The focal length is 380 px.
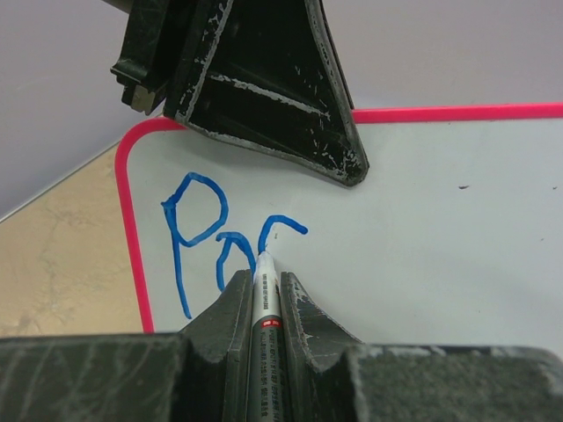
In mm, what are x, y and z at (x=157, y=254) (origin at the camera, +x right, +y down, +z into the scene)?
(-65, 23, 197)

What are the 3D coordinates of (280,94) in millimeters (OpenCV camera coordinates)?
(-1, -45, 149)

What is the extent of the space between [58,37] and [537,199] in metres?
0.65

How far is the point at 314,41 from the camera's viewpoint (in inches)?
5.42

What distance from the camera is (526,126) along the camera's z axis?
0.534 feet

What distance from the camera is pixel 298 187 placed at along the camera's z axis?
182 mm

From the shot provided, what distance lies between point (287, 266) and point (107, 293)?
314mm

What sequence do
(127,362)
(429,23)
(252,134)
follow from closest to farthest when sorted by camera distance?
(127,362) < (252,134) < (429,23)

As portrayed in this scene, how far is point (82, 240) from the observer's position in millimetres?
488

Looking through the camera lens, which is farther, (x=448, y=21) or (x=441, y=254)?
(x=448, y=21)

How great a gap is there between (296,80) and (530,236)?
0.416 ft

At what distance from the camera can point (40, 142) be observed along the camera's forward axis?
0.60 metres

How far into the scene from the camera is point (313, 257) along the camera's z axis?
0.19 m

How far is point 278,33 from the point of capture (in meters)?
0.14

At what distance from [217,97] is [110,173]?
495 millimetres

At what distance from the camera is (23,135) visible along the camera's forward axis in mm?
572

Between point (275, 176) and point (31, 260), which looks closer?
point (275, 176)

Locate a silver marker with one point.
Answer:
[266, 294]

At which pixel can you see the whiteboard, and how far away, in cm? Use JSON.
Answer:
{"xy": [465, 220], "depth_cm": 17.6}
